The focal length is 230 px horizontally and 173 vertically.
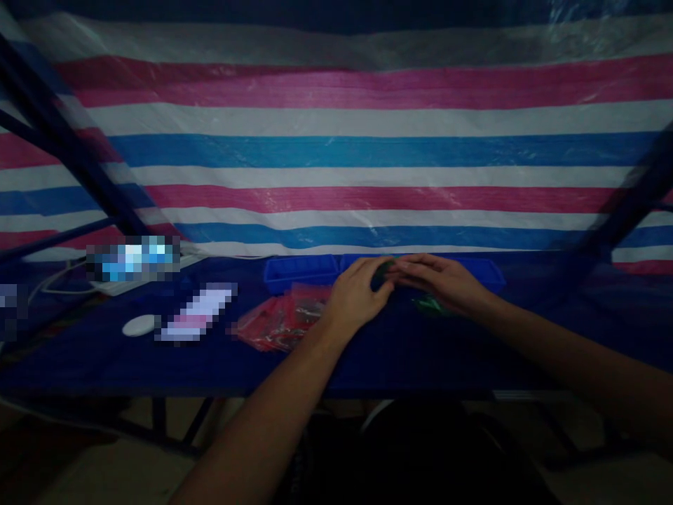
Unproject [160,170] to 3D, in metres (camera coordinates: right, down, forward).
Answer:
(-0.398, -0.246, 0.527)

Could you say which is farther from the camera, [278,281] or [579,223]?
[579,223]

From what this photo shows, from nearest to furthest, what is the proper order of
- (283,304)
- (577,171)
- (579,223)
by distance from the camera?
(283,304) → (577,171) → (579,223)

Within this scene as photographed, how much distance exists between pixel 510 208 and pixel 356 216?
387 millimetres

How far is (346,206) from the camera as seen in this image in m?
0.577

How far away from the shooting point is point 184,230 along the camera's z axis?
0.670 m

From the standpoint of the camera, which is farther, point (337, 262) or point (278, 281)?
point (337, 262)

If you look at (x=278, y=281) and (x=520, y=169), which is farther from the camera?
(x=520, y=169)

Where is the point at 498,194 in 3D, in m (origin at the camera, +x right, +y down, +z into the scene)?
(0.392, -0.186, 0.551)

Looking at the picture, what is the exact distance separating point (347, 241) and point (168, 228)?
49.2cm

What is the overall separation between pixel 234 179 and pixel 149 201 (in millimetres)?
241

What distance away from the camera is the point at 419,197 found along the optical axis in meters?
0.573

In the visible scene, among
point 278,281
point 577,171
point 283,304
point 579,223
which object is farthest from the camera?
point 579,223

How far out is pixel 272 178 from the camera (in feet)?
1.736

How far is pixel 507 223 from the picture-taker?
595mm

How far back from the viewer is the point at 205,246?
0.683 metres

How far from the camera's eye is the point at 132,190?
55.8cm

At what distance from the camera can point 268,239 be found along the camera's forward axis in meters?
0.644

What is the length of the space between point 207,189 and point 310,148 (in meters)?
0.276

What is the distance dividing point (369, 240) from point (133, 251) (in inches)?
21.57

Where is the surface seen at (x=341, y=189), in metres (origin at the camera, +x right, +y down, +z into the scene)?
(0.012, -0.199, 0.553)

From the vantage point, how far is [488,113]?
1.469ft

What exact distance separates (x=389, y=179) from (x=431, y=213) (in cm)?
16.5
